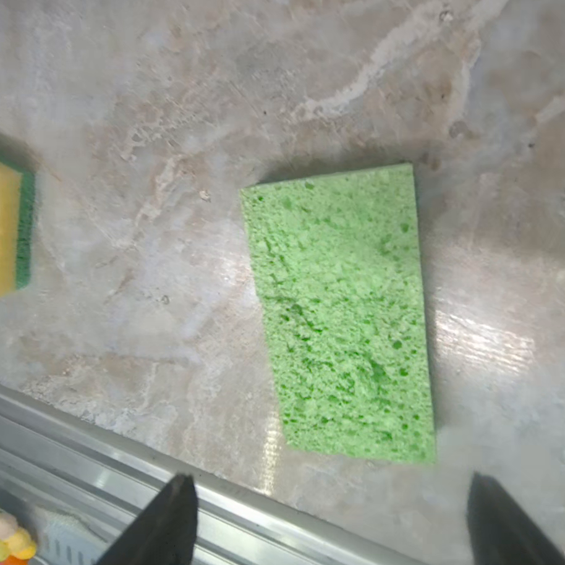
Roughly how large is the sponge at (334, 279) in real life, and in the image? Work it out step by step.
Real span ≈ 11.5 cm
Opposite edges: (326, 175), (350, 455)
Span in the image = √((350 - 326)² + (455 - 175)²) = 281 px
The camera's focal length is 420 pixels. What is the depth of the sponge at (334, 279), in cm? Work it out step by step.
Distance from the camera = focal length · real span / span in the image = 420 · 11.5 / 281 = 17.2 cm
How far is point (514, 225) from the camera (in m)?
0.157
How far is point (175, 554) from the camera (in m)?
0.082
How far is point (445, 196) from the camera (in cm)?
16.2
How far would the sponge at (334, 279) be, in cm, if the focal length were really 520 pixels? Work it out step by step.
Distance from the camera = focal length · real span / span in the image = 520 · 11.5 / 281 = 21.3 cm
